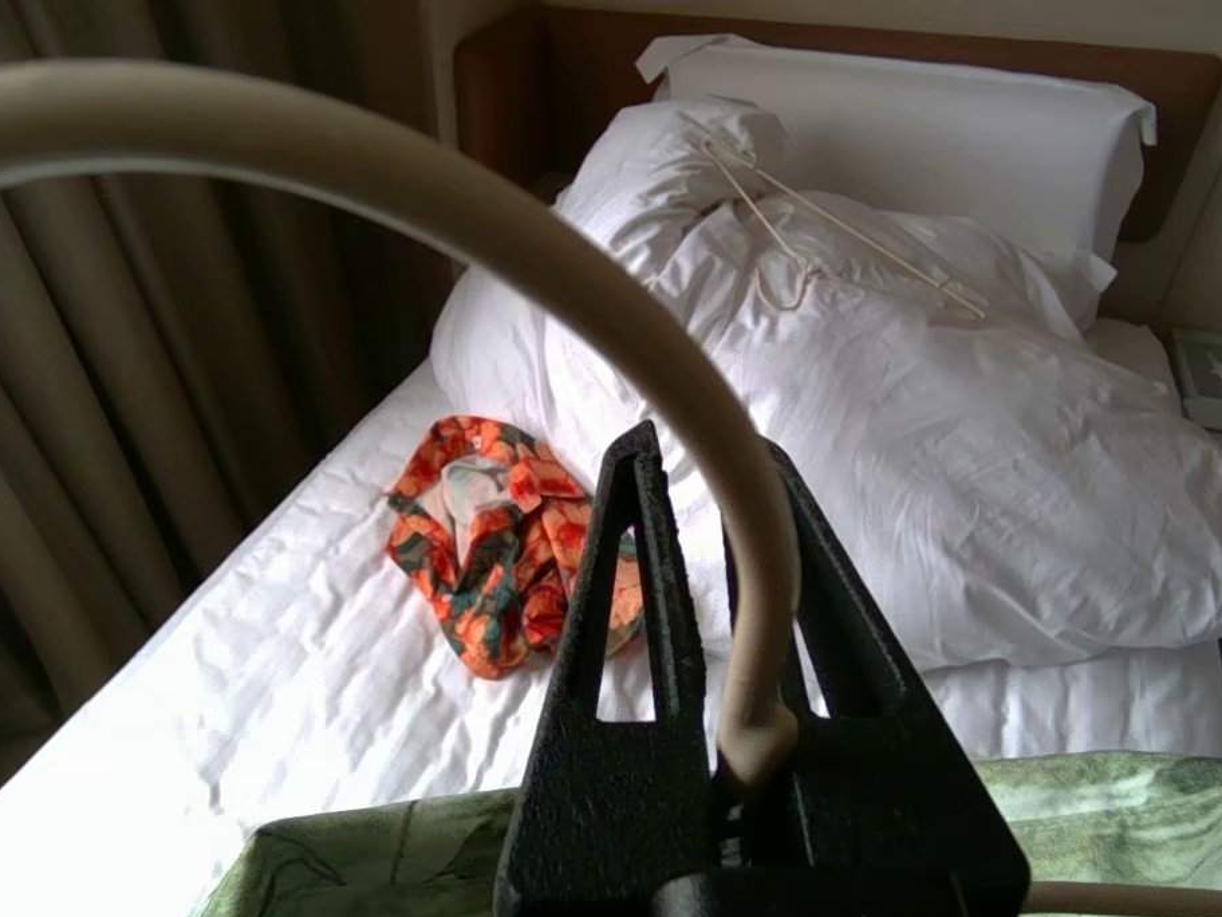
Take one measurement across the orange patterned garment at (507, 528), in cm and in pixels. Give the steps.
Physical size ≈ 23.0 cm
Opposite edges: (419, 589), (575, 483)
Size in pixels = √((575 − 419)² + (589 − 483)²) = 189 px
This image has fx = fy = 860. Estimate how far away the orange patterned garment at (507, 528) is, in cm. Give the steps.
Distance from the camera = focal length × physical size / size in pixels = 860 × 23.0 / 189 = 104.7 cm
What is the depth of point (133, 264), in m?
1.54
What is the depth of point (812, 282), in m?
0.97
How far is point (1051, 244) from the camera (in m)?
1.26
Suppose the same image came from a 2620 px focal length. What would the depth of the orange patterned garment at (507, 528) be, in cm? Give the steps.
Distance from the camera = focal length × physical size / size in pixels = 2620 × 23.0 / 189 = 318.8 cm
